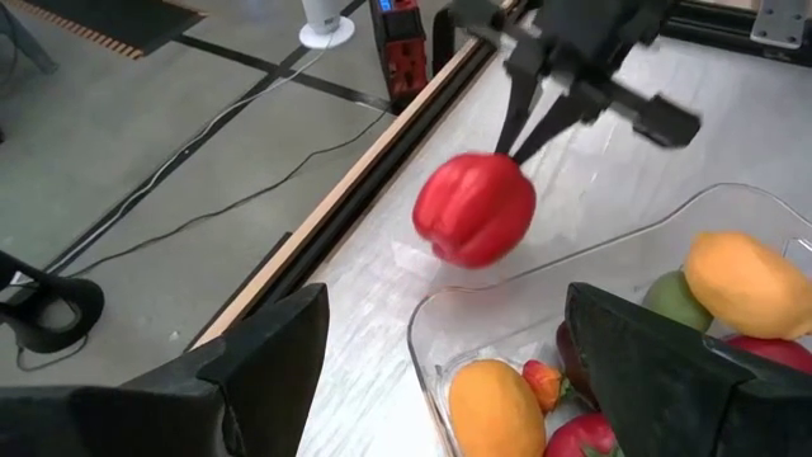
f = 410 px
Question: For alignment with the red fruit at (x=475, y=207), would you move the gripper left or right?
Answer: right

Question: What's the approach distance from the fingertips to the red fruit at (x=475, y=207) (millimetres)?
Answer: 177

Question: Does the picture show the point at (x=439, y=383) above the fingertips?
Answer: no

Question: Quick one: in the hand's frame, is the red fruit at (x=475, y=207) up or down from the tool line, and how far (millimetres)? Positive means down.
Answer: 25

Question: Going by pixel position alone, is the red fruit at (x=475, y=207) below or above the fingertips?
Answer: above

